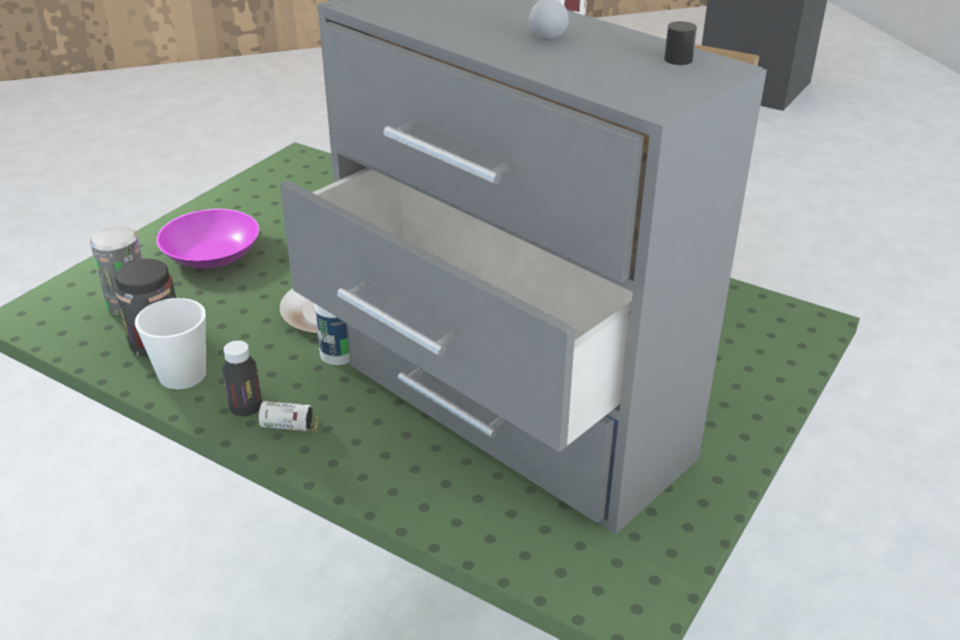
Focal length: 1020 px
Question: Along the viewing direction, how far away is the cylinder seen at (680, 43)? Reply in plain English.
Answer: The depth of the cylinder seen at (680, 43) is 0.97 m.

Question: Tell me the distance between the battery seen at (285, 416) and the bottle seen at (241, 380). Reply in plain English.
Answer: The distance separating the battery seen at (285, 416) and the bottle seen at (241, 380) is roughly 0.07 m.

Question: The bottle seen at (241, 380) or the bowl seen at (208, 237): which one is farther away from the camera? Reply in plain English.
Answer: Between the bottle seen at (241, 380) and the bowl seen at (208, 237), the one lying at greater depth is the bowl.

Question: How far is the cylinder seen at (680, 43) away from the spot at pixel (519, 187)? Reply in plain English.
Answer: A straight line from the cylinder seen at (680, 43) to the spot at pixel (519, 187) would be 0.20 m long.

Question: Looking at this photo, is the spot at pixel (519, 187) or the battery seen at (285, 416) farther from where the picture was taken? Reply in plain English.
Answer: Between the spot at pixel (519, 187) and the battery seen at (285, 416), the greater distance from the camera belongs to the battery seen at (285, 416).

